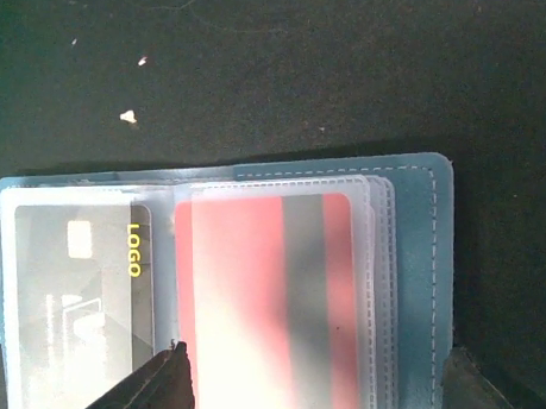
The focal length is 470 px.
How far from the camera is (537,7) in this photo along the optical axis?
0.325 ft

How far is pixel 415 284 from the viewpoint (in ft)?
0.34

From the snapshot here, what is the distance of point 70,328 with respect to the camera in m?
0.14

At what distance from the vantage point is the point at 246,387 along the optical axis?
11.9cm

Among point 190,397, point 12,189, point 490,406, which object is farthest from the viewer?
point 12,189

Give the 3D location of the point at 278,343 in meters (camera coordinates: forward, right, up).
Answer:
(0.114, 0.002, -0.034)

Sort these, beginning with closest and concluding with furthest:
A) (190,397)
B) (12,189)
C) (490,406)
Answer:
(490,406)
(190,397)
(12,189)

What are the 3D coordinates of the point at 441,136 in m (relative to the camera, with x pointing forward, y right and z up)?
(0.109, 0.040, 0.016)

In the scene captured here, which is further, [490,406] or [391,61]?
[391,61]

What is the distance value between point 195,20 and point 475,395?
123 millimetres

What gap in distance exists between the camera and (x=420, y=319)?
0.338ft

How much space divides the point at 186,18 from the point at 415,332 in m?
0.11

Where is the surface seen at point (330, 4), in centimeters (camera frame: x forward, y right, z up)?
(12.1, 1.5, 5.2)

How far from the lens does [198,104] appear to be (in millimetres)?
141

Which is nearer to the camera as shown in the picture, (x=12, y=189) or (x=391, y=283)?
(x=391, y=283)

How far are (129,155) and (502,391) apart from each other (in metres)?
0.13

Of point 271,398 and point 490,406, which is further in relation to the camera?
point 271,398

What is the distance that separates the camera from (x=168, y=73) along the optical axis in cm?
14.6

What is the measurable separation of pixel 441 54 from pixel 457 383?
0.07m

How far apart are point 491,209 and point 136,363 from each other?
10.5 centimetres

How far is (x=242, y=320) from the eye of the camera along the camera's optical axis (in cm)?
11.9

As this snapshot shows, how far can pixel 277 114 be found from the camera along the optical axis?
0.422 feet
